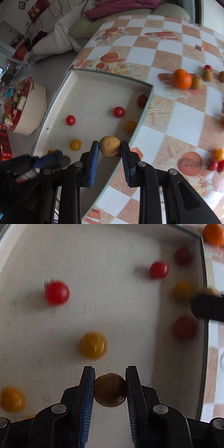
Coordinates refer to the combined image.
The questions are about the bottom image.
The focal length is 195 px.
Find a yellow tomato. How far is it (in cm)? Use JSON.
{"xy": [12, 399], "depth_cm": 12.4}
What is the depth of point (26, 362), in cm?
15.1
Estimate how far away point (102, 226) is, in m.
0.212
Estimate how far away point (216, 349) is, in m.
0.196
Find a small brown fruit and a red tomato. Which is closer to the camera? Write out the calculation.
Small brown fruit: pixel (110, 389), depth ≈ 10.9 cm
Red tomato: pixel (57, 293), depth ≈ 15.7 cm
Comparison: 10.9 < 15.7
Closer: small brown fruit
